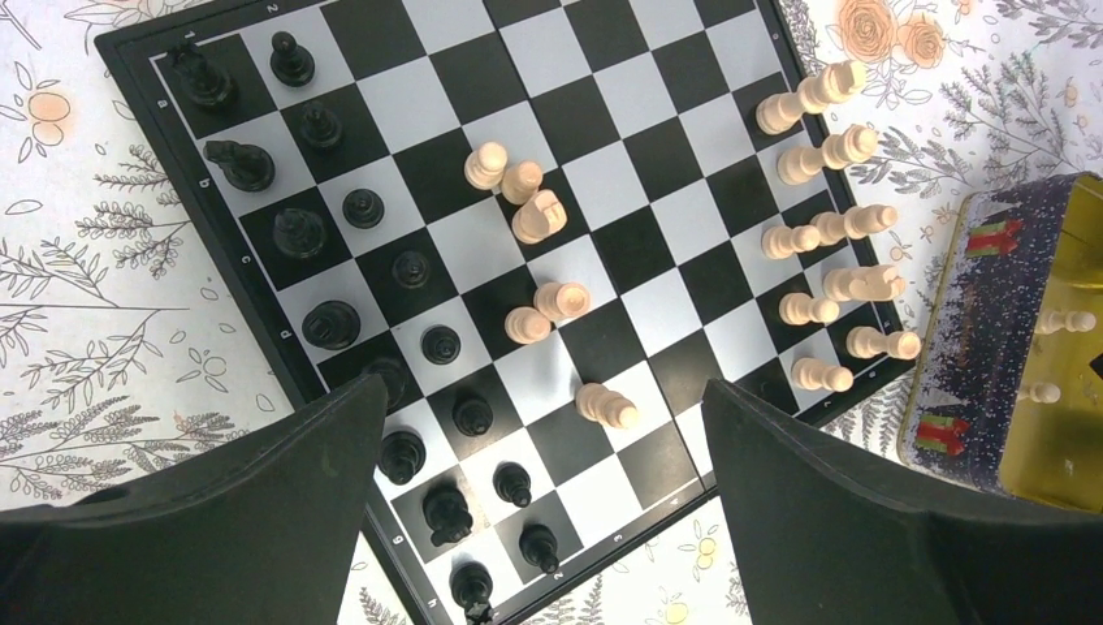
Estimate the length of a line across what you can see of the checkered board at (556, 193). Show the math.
True span: about 27.6 cm
Edges: (266, 352), (794, 64)
Apparent span = sqrt((794 - 266)^2 + (352 - 64)^2) = 601 px
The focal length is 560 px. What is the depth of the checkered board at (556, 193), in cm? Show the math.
Depth = focal length * true span / apparent span = 560 * 27.6 / 601 = 25.7 cm
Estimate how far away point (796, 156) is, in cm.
26.5
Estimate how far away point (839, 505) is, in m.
0.080
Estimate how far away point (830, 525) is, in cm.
8.2
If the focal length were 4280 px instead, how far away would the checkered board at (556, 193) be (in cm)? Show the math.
Depth = focal length * true span / apparent span = 4280 * 27.6 / 601 = 196.6 cm
